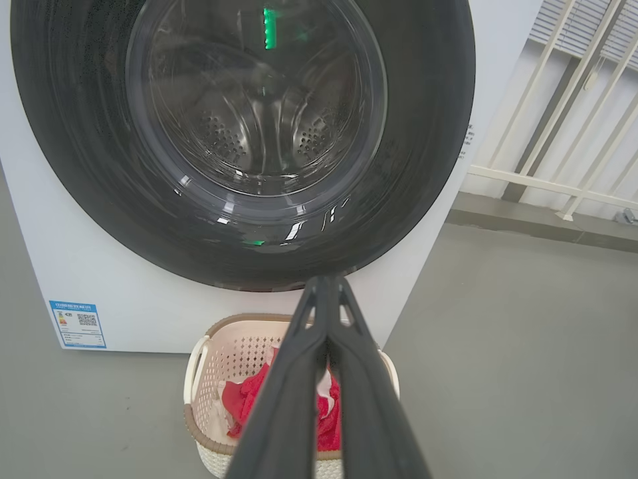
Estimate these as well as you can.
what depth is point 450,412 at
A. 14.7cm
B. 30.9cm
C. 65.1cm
C. 65.1cm
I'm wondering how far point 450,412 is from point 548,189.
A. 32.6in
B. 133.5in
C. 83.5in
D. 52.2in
D. 52.2in
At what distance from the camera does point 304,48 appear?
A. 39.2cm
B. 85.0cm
A. 39.2cm
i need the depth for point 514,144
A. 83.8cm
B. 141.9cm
B. 141.9cm
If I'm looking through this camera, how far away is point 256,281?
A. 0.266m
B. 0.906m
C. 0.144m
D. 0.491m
D. 0.491m
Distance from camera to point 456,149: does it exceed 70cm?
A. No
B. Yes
A. No
